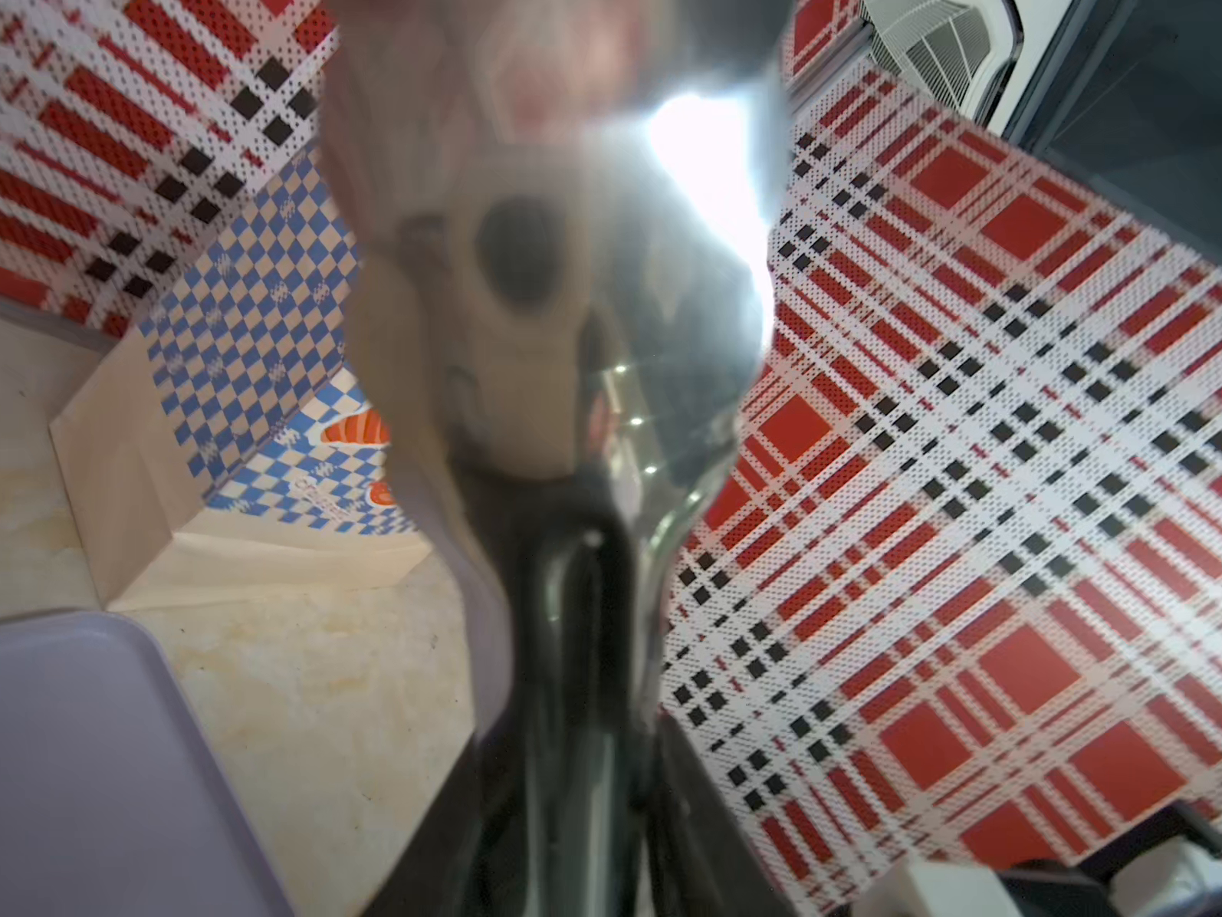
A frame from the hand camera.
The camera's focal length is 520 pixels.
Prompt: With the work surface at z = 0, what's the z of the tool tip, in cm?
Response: 27.8cm.

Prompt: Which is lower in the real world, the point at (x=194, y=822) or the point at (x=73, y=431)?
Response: The point at (x=194, y=822).

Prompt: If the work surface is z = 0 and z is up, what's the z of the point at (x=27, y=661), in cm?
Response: 0.0cm.

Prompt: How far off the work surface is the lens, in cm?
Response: 32.6cm.

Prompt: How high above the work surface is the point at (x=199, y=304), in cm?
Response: 15.1cm.

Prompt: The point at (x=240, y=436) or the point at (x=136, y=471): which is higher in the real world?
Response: The point at (x=240, y=436).

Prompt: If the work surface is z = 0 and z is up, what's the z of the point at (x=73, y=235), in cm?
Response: 5.1cm.

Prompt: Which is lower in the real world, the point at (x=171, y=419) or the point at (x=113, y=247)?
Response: The point at (x=113, y=247).

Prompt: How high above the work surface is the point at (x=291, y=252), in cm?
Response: 22.3cm.

